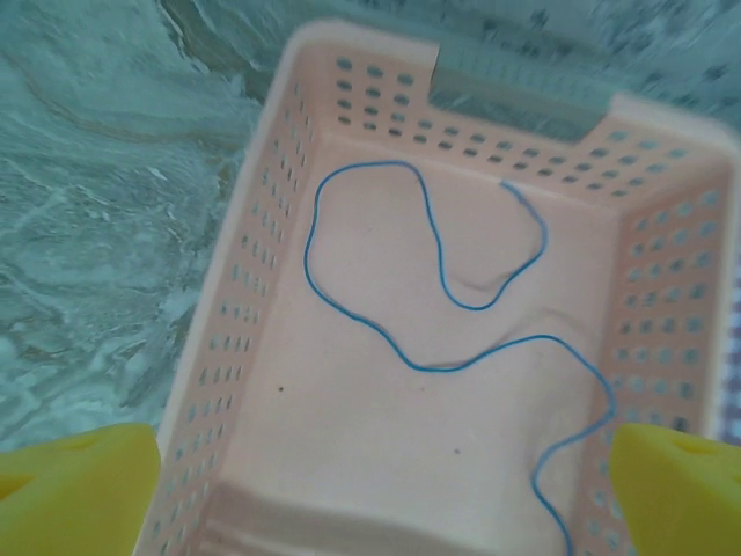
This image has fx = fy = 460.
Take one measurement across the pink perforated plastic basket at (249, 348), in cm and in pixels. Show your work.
Actual span ≈ 21.0 cm
Edges: (206, 280), (714, 411)
Apparent span = sqrt((714 - 206)^2 + (411 - 280)^2) = 525 px
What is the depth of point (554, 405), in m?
0.25
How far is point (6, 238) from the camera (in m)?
0.26
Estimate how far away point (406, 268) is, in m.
0.26
